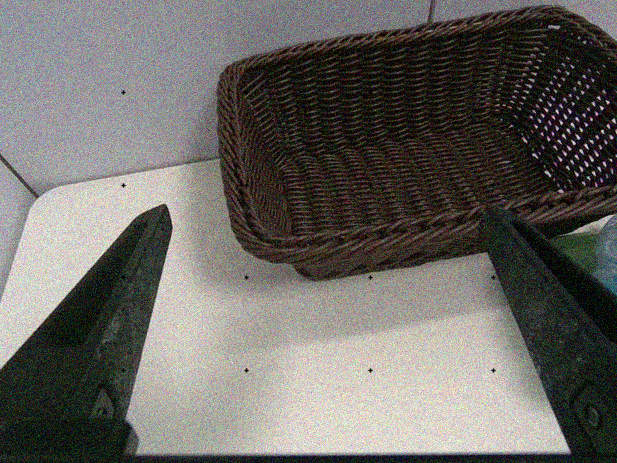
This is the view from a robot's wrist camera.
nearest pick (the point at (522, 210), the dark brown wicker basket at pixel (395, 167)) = the point at (522, 210)
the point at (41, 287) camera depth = 347 millimetres
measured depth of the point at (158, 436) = 274 millimetres
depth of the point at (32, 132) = 366 millimetres
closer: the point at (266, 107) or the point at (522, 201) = the point at (522, 201)
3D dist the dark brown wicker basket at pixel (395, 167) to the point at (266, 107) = 128 millimetres
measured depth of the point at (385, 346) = 299 millimetres
